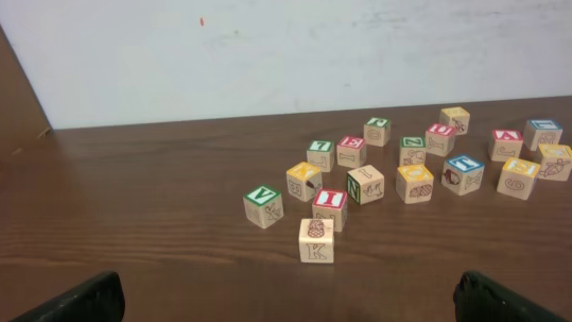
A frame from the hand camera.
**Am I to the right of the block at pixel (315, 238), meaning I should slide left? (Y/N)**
N.

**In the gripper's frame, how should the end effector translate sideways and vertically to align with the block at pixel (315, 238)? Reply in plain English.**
Go 2.7 cm right and 11.6 cm down.

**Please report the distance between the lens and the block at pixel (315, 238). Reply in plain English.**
Somewhere near 30.3 cm.

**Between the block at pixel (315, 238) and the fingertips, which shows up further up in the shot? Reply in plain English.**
In the shot, the block at pixel (315, 238) appears further up.

